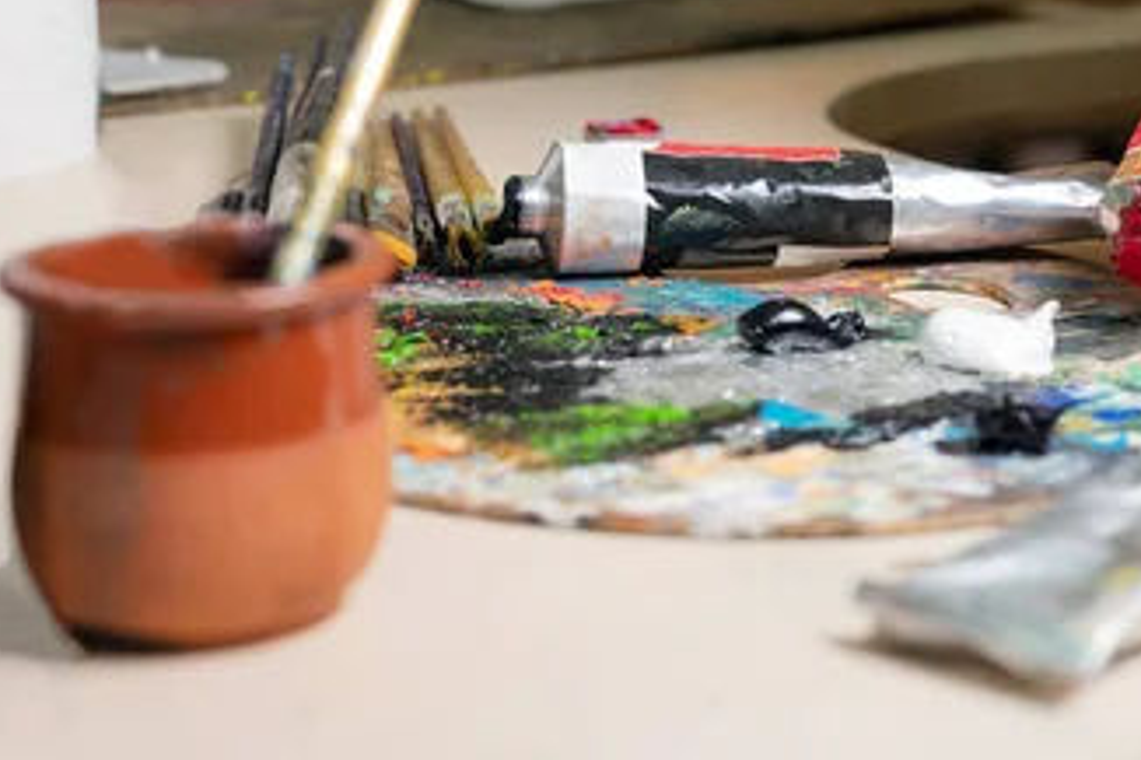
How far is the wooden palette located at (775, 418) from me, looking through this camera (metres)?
1.29 m.
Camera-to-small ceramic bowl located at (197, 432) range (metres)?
1.10 m.
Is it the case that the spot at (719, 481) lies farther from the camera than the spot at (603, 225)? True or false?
False.
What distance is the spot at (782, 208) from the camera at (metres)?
1.48 m.
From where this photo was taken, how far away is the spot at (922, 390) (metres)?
1.33 m.
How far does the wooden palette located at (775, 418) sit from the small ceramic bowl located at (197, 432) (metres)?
0.24 m.
